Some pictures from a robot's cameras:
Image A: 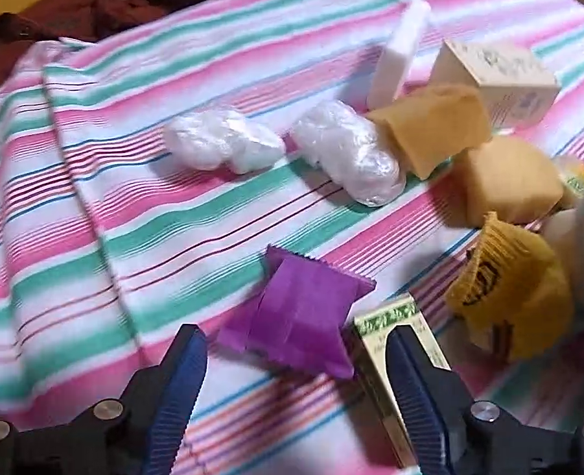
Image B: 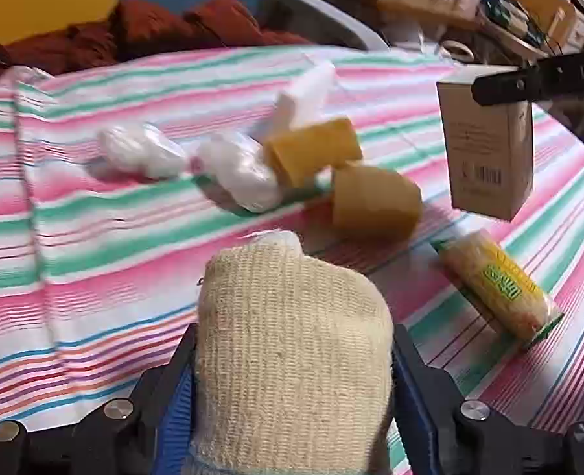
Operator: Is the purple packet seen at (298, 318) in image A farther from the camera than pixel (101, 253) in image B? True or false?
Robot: false
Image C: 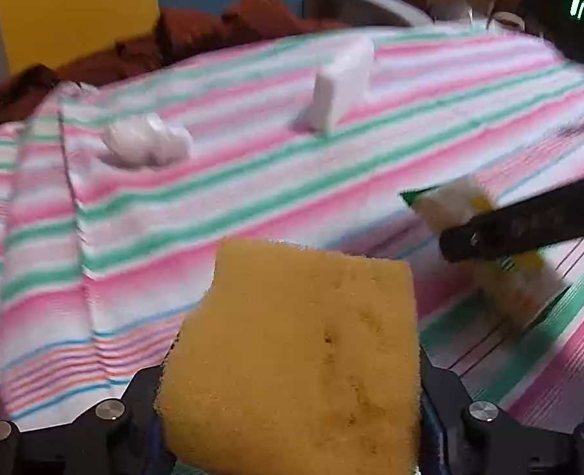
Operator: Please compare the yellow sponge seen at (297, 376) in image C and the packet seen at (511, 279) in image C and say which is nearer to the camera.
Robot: the yellow sponge
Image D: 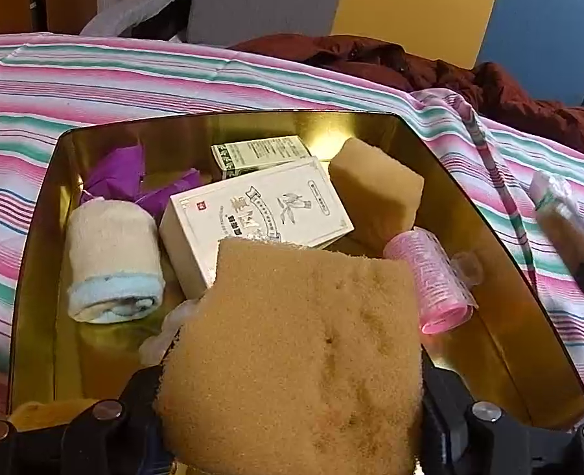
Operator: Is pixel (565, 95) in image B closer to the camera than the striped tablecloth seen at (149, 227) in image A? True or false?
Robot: true
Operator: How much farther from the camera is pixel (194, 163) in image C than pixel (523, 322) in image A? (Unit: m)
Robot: 0.135 metres
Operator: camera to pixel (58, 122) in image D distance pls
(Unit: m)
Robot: 0.337 metres
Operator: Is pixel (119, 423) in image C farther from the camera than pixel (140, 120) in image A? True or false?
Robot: false
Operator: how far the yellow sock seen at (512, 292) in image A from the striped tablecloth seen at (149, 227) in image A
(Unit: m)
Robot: 0.188 metres
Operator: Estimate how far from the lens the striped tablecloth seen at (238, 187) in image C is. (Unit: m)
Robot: 0.279 metres
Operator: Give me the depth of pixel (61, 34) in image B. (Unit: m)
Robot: 0.655 metres
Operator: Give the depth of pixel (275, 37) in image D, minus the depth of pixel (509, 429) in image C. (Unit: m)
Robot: 0.661 metres
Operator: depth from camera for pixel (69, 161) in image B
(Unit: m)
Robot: 0.267 metres
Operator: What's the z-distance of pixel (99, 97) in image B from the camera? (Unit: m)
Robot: 0.341 metres
